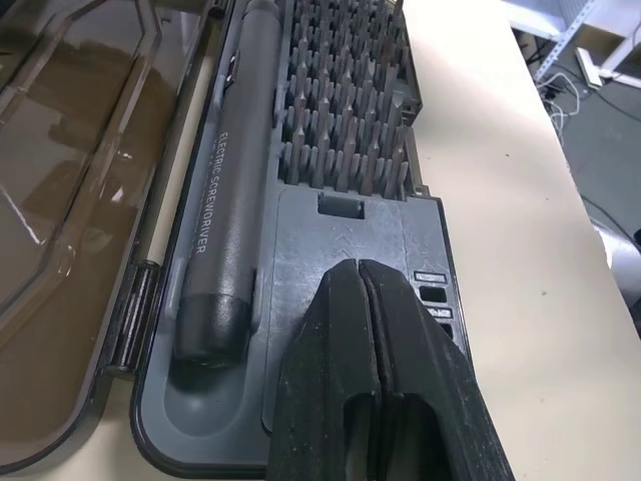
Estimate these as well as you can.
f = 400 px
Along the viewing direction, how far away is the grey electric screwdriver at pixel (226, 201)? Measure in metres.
0.099 metres
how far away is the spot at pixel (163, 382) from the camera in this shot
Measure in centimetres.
8.3 centimetres
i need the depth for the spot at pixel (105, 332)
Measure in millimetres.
92 millimetres
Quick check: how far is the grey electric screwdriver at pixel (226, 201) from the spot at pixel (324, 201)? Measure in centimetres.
3.2 centimetres
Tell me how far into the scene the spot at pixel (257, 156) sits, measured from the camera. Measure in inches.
4.4 inches
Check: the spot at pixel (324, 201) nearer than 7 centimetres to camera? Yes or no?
no
